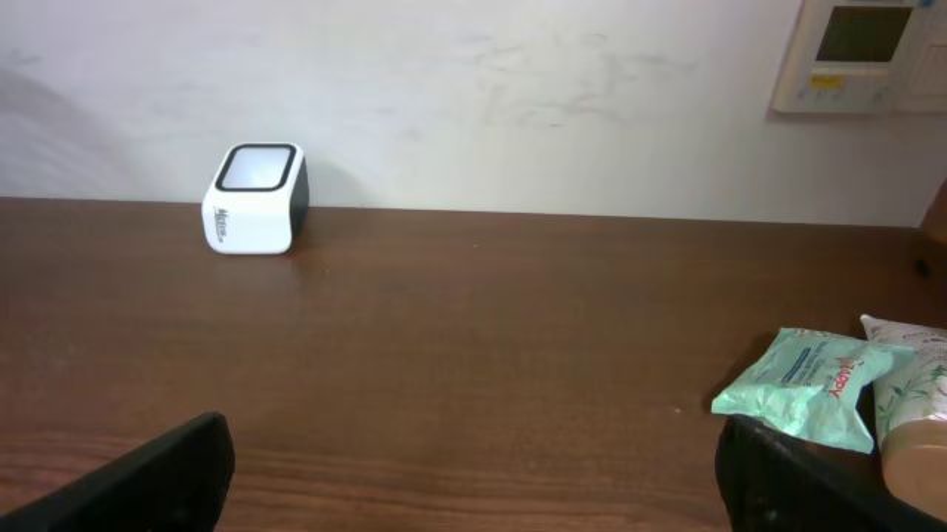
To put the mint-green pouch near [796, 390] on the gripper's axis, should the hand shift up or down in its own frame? down
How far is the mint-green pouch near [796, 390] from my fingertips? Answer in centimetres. 29.5 centimetres
